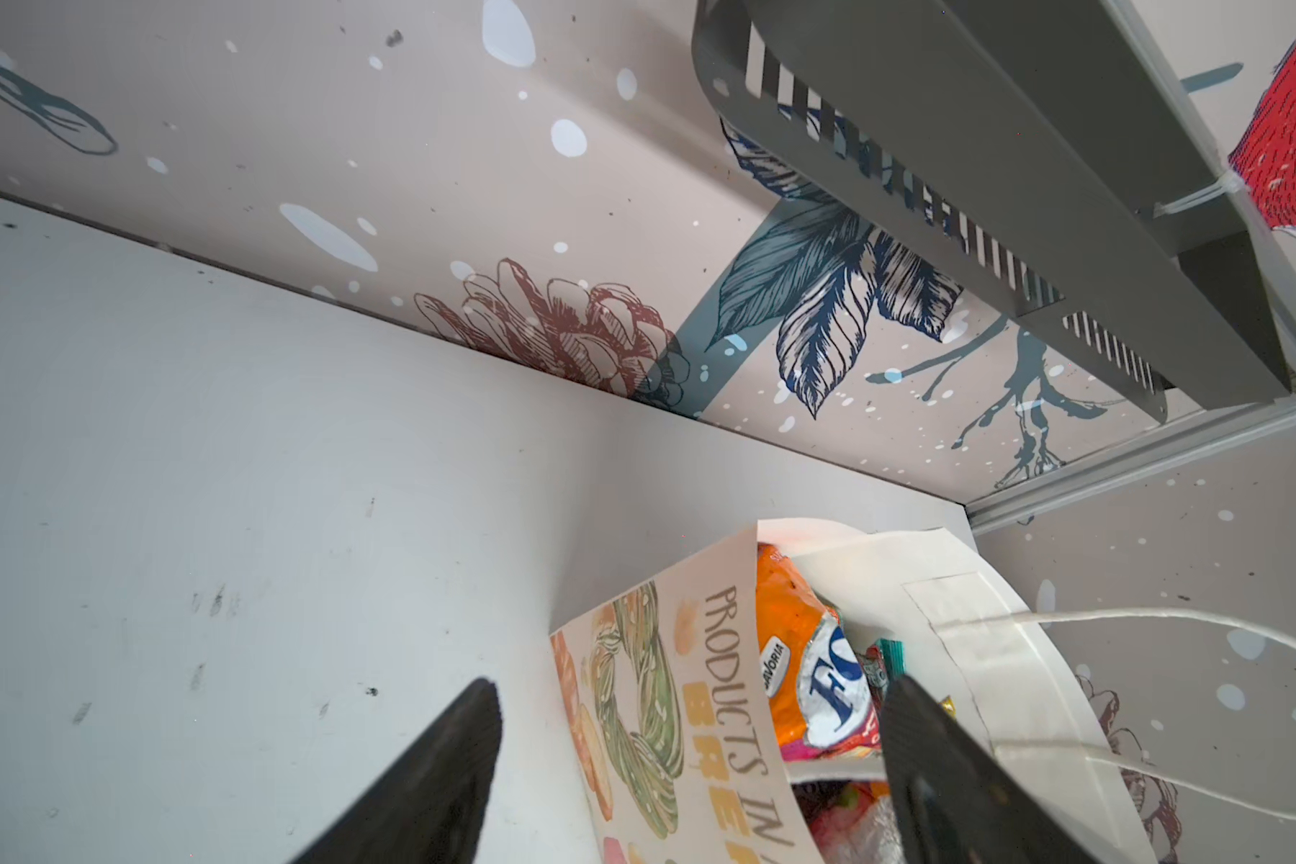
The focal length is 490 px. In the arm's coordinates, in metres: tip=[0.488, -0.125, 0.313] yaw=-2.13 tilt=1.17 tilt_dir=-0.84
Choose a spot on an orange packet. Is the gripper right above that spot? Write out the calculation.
Orange packet: pixel (794, 651)
Where the gripper would land: (417, 768)
Gap right in the picture ~ 0.087 m
Gap up in the picture ~ 0.027 m
Picture right, in the arm's axes = (cos(yaw), sin(yaw)) = (cos(-2.13), sin(-2.13)) = (-0.531, -0.848)
Picture up, in the arm's axes = (-sin(yaw), cos(yaw)) = (0.848, -0.531)
Move = gap right * picture right + gap up * picture up = 0.087 * (-0.531, -0.848) + 0.027 * (0.848, -0.531) = (-0.023, -0.088) m
Goal = tip + move = (0.488, -0.125) + (-0.023, -0.088) = (0.465, -0.213) m
Length of the move = sqrt((-0.023)**2 + (-0.088)**2) = 0.091 m
Lined up (within 0.02 m)? 0.091 >= 0.02, so no
